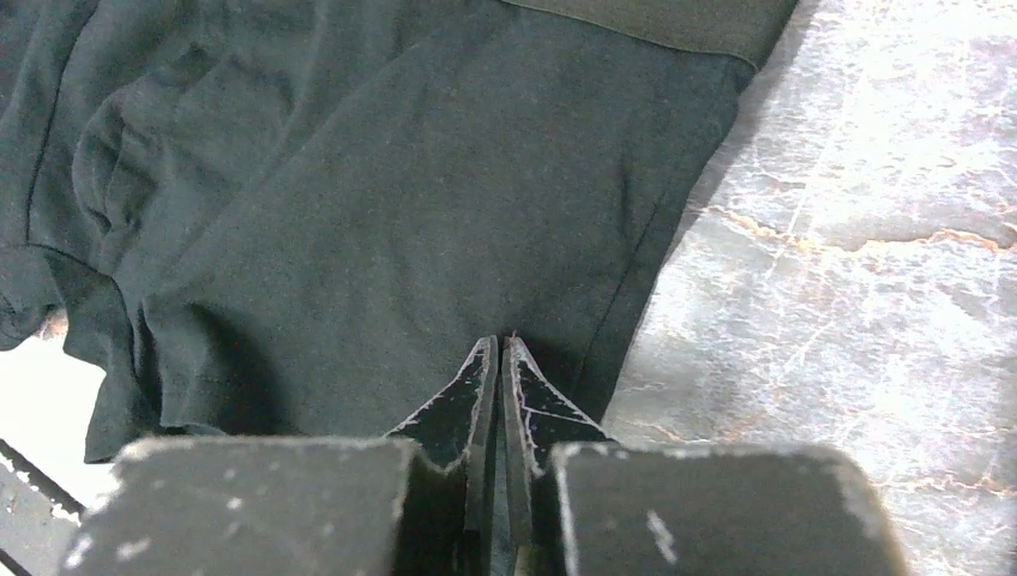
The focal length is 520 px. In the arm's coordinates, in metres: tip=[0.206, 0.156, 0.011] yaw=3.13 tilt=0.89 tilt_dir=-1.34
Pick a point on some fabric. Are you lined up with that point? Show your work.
Fabric: at (330, 186)
Spot straight below the gripper: (505, 345)
Offset right in the picture: about -0.058 m
Offset up in the picture: about 0.049 m
Picture right, in the arm's axes = (cos(yaw), sin(yaw)) = (cos(3.13), sin(3.13)) = (-1.000, 0.012)
Picture up, in the arm's axes = (-sin(yaw), cos(yaw)) = (-0.012, -1.000)
Move = offset right * picture right + offset up * picture up = -0.058 * (-1.000, 0.012) + 0.049 * (-0.012, -1.000) = (0.057, -0.050) m
Target = tip + move = (0.206, 0.156) + (0.057, -0.050) = (0.263, 0.106) m
Distance to move = sqrt(0.057^2 + (-0.050)^2) = 0.076 m
Lined up (within 0.02 m)? 0.076 >= 0.02, so no
